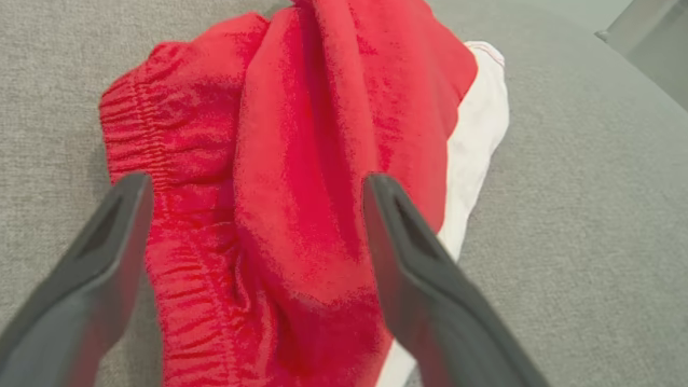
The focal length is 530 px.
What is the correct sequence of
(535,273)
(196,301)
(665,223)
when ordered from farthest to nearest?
(665,223), (535,273), (196,301)

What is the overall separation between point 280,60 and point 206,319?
0.083 meters

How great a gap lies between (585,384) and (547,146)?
154 mm

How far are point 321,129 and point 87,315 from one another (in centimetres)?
10.1

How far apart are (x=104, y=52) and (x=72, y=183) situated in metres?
0.071

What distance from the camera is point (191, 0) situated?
25.9cm

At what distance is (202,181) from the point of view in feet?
0.529

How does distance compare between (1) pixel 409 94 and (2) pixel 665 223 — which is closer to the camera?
(1) pixel 409 94

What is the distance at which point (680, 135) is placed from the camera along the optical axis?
0.489 m

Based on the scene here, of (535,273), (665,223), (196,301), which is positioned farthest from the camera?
(665,223)

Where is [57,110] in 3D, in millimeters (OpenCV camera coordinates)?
(-103, -30, 174)

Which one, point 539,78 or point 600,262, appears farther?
point 539,78

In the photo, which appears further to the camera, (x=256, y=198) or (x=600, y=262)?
(x=600, y=262)

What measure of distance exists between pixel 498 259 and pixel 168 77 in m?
0.160

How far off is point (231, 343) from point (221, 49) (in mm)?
96

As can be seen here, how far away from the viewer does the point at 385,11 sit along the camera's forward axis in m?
0.188

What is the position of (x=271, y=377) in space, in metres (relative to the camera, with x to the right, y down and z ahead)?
(-0.019, 0.047, 0.135)

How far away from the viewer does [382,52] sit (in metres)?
0.177

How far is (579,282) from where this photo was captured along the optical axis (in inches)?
10.46

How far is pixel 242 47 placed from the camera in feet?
0.572

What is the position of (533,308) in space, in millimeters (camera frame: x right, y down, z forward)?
(76, 47, 238)

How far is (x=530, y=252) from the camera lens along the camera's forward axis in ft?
0.849

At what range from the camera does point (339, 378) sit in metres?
0.134
